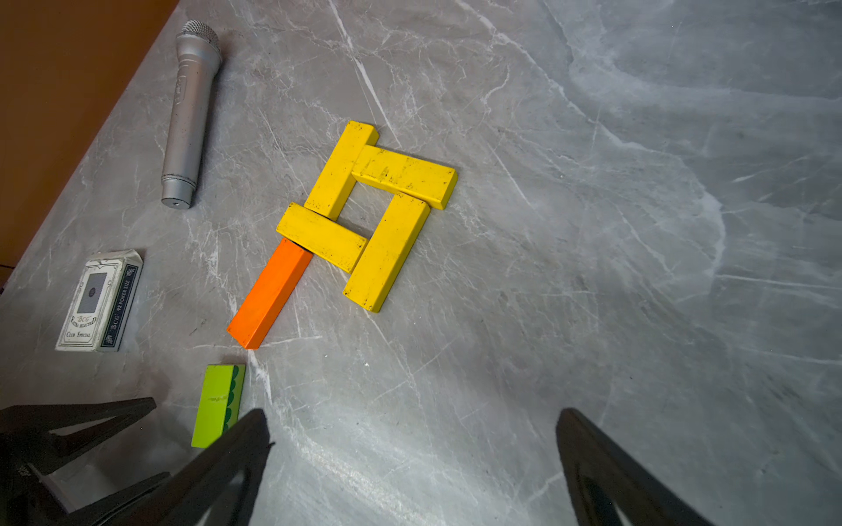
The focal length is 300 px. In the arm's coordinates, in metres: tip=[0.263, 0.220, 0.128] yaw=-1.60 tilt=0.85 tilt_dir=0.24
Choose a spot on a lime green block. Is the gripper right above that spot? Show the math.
Lime green block: at (223, 377)
Going straight down, the gripper lands at: (464, 397)
Gap right in the image ≈ -0.194 m
Gap up in the image ≈ 0.009 m
Image right, in the arm's axes = (cos(yaw), sin(yaw)) = (cos(-1.60), sin(-1.60)) = (-0.029, -1.000)
Image up, in the arm's axes = (-sin(yaw), cos(yaw)) = (1.000, -0.029)
Move = gap right * image right + gap up * image up = -0.194 * (-0.029, -1.000) + 0.009 * (1.000, -0.029) = (0.015, 0.194) m
Target = tip + move = (0.263, 0.220) + (0.015, 0.194) = (0.278, 0.414) m
Distance to move = sqrt(0.015^2 + 0.194^2) = 0.195 m
Lined up (within 0.02 m)? 0.195 >= 0.02, so no
